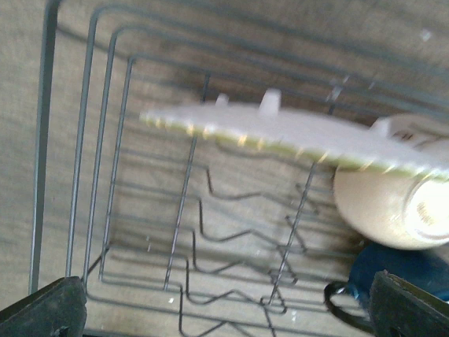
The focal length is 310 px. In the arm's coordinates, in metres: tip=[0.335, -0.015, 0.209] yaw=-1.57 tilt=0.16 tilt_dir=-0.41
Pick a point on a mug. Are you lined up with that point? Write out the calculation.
Mug: pixel (421, 268)
Spot straight below the gripper: (212, 157)
Error right in the picture ≈ 0.172 m
Error up in the picture ≈ -0.085 m
Picture right, in the arm's axes = (cos(yaw), sin(yaw)) = (cos(-1.57), sin(-1.57)) = (0.001, -1.000)
Picture up, in the arm's axes = (-sin(yaw), cos(yaw)) = (1.000, 0.001)
Move = error right * picture right + error up * picture up = 0.172 * (0.001, -1.000) + (-0.085) * (1.000, 0.001) = (-0.085, -0.172) m
New position = tip + move = (0.335, -0.015) + (-0.085, -0.172) = (0.250, -0.187) m
Length of the move = sqrt((-0.085)^2 + (-0.172)^2) = 0.192 m
Lined up (within 0.02 m)? 0.192 >= 0.02, so no
